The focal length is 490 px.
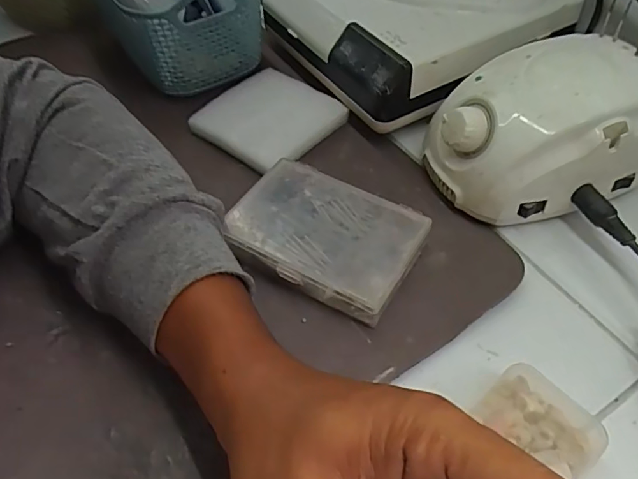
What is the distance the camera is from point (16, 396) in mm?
272

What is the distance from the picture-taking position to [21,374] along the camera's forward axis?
0.921 ft

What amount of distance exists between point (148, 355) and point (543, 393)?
21.8 centimetres

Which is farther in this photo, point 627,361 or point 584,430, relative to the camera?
point 627,361

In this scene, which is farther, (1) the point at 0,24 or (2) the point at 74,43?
(1) the point at 0,24

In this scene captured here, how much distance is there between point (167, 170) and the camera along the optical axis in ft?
0.96

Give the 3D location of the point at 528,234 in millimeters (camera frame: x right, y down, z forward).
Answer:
(144, -3, 329)

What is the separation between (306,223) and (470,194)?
4.35 inches

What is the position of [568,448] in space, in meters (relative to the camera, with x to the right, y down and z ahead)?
(0.123, 0.103, 0.233)

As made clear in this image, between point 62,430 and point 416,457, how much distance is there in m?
0.20

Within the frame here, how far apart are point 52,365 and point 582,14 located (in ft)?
1.53

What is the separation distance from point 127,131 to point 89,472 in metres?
0.19

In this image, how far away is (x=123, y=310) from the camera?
26.3 cm

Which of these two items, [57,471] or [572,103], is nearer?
[57,471]

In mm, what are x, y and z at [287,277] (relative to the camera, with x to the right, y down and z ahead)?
(-19, 23, 294)

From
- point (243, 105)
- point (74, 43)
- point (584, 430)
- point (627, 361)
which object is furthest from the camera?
point (74, 43)

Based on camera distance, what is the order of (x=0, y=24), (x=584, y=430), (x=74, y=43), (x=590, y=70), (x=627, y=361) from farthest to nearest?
(x=0, y=24) → (x=74, y=43) → (x=590, y=70) → (x=627, y=361) → (x=584, y=430)

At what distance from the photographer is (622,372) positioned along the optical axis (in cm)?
26.5

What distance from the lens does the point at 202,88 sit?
16.76 inches

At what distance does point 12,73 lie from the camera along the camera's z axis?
295 mm

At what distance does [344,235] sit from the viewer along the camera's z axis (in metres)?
0.32

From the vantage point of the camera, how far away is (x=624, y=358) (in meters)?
0.27

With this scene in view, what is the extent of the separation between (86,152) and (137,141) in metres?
0.03
